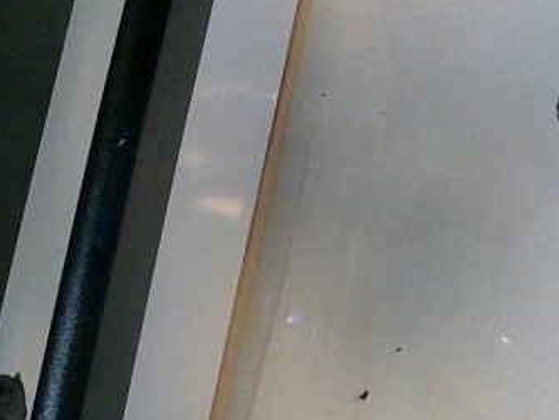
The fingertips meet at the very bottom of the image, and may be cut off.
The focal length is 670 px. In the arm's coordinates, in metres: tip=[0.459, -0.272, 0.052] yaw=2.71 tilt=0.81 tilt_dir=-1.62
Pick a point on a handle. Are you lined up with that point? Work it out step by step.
Handle: at (96, 231)
Going straight down, the gripper lands at: (404, 417)
Error right in the image ≈ -0.018 m
Error up in the image ≈ 0.023 m
Image right, in the arm's axes = (cos(yaw), sin(yaw)) = (cos(2.71), sin(2.71)) = (-0.908, 0.418)
Image up, in the arm's axes = (-sin(yaw), cos(yaw)) = (-0.418, -0.908)
Move = error right * image right + error up * image up = -0.018 * (-0.908, 0.418) + 0.023 * (-0.418, -0.908) = (0.007, -0.028) m
New position = tip + move = (0.459, -0.272) + (0.007, -0.028) = (0.466, -0.300) m
Length of the move = sqrt(0.007^2 + (-0.028)^2) = 0.029 m
Lined up (within 0.02 m)? 0.029 >= 0.02, so no
